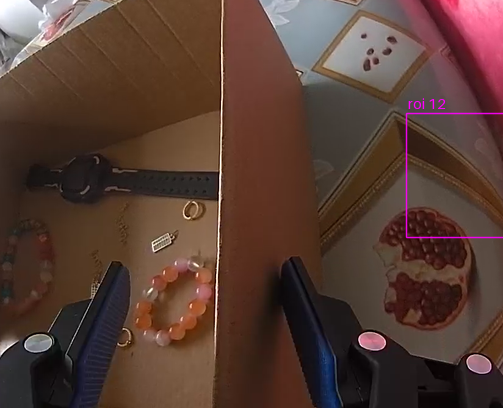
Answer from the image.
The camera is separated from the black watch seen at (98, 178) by 0.271 m.
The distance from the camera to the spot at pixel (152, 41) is 0.202 m.
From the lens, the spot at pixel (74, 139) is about 0.285 m away.
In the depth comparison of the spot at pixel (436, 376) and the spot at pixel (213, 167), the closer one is the spot at pixel (436, 376).
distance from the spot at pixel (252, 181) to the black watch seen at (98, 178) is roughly 0.192 m
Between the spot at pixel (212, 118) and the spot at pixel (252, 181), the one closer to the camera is the spot at pixel (252, 181).
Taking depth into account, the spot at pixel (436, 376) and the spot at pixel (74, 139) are 0.299 m apart.
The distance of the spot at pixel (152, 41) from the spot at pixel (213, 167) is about 0.090 m.
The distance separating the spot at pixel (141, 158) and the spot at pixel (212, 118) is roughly 0.062 m.
